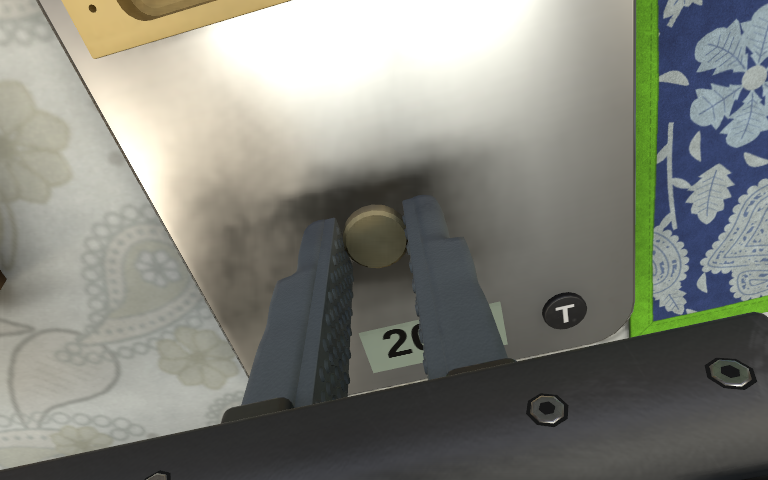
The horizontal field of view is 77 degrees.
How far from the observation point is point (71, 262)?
206mm

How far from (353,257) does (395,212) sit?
0.063ft

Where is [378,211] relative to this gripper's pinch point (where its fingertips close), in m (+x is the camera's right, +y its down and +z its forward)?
(0.001, -0.007, -0.010)

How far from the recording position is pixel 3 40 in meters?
0.162

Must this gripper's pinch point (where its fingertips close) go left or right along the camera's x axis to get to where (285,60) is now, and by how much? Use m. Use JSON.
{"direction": "left", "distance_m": 0.028}

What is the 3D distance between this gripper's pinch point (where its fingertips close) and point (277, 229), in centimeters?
4.4

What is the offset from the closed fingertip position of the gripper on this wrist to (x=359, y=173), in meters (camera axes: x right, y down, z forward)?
(-0.006, -0.021, 0.015)

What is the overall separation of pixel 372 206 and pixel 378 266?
0.019 meters

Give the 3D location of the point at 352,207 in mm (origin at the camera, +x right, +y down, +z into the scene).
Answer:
(-11, -12, 174)

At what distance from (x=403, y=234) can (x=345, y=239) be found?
0.058 ft

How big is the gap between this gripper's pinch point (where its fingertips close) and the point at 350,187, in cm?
2.6

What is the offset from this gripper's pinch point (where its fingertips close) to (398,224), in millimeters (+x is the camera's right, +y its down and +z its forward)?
(7, -3, -9)

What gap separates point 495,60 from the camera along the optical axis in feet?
0.493

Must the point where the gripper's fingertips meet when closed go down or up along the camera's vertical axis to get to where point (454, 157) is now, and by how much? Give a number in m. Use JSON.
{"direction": "up", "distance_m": 0.027}

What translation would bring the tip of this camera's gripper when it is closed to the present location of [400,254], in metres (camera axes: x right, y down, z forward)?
(0.007, 0.006, -0.003)

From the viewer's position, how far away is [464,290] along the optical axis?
0.330 feet

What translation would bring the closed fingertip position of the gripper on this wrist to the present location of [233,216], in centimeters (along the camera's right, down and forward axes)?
(-5.2, -0.7, 2.1)

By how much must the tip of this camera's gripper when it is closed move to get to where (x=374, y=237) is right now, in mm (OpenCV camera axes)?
(-1, 1, -7)

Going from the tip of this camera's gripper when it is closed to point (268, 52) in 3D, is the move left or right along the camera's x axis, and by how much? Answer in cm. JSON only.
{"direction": "left", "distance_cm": 3.3}

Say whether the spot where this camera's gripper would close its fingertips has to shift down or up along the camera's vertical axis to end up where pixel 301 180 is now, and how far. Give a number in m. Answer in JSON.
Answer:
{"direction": "up", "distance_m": 0.019}
